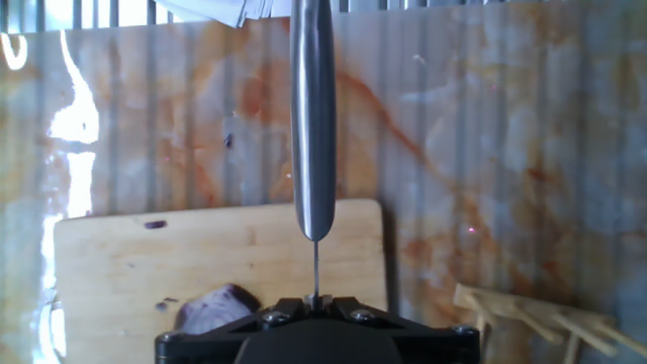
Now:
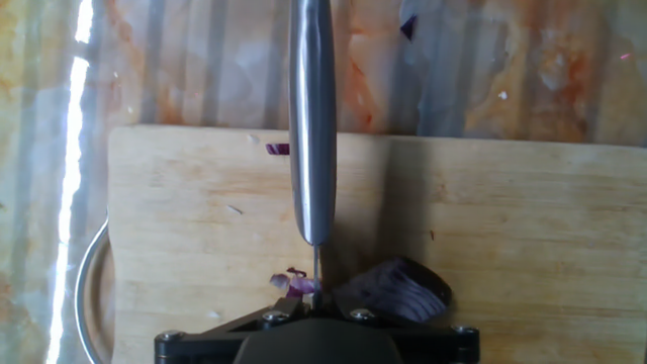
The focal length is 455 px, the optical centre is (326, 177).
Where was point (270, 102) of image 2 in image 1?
[150, 195]
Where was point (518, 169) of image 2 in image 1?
[296, 220]
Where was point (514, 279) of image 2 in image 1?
[303, 287]
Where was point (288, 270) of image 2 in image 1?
[165, 299]
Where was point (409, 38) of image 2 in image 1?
[230, 148]
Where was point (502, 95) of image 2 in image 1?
[288, 175]
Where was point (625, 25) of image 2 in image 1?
[354, 127]
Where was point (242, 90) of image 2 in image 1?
[132, 189]
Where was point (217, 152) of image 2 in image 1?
[116, 230]
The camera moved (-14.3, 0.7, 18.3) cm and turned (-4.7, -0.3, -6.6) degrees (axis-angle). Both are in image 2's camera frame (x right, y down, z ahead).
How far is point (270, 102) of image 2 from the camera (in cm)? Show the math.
In image 1: (150, 195)
Lens distortion: small
With the camera's turn undone = (150, 195) rotated by (4.7, 0.3, 6.6) degrees = (154, 138)
Parallax in x = 154 - 270 = -116 px
Pixels from centre = 154 - 326 = -172 px
Depth = (focal length * move right - pixels from centre * move ahead) / parallax = (455 * (-14.3) - (-172) * 18.3) / (-116) = (-6506.5 - (-3147.6)) / (-116) = -3358.9 / (-116) = 29.0 cm
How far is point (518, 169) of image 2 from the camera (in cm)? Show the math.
In image 1: (296, 220)
Lens distortion: small
With the camera's turn undone = (296, 220) rotated by (4.7, 0.3, 6.6) degrees = (296, 179)
Parallax in x = 296 - 518 = -222 px
Pixels from centre = 296 - 326 = -30 px
Depth = (focal length * move right - pixels from centre * move ahead) / parallax = (455 * (-14.3) - (-30) * 18.3) / (-222) = (-6506.5 - (-549)) / (-222) = -5957.5 / (-222) = 26.8 cm
